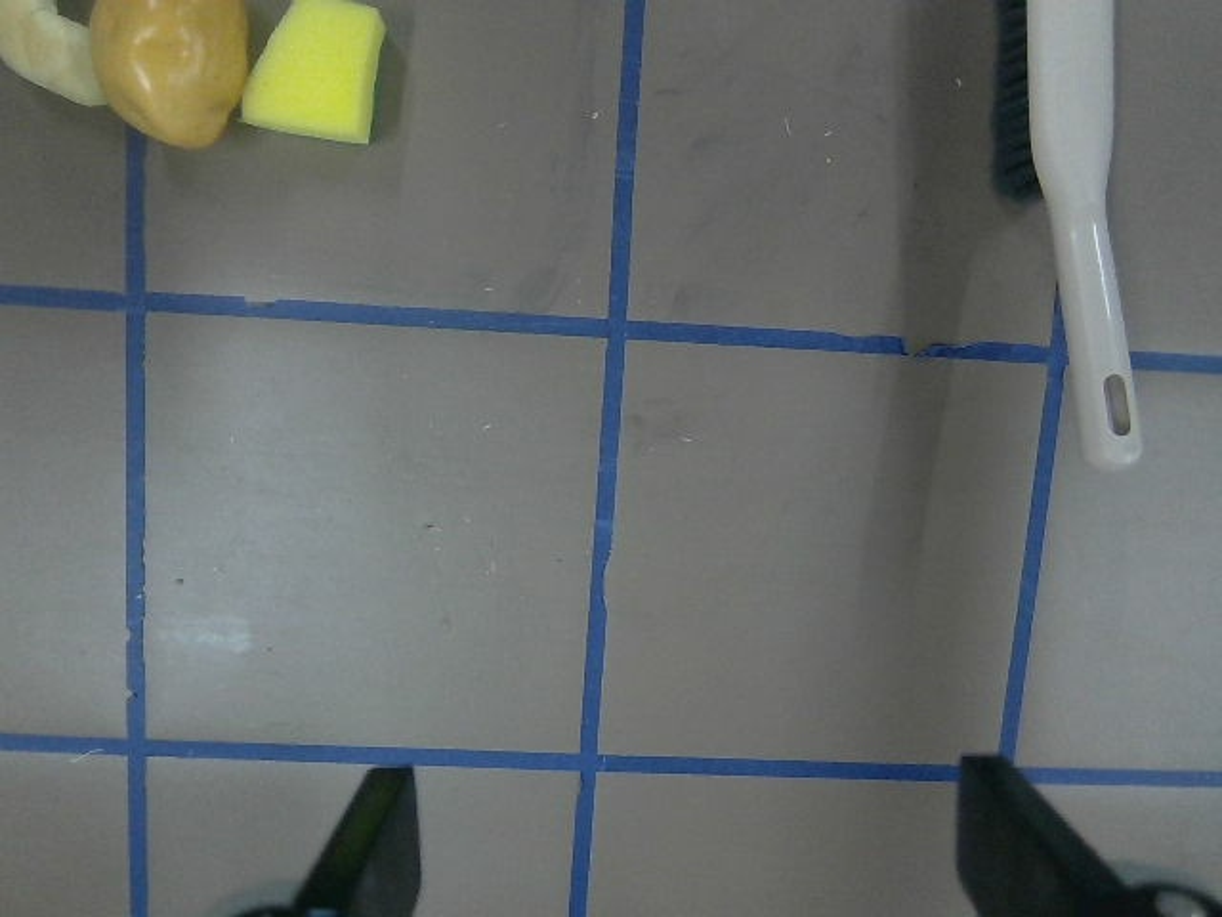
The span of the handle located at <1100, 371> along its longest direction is 11.8cm.
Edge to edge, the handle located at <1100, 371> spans 2.5cm.
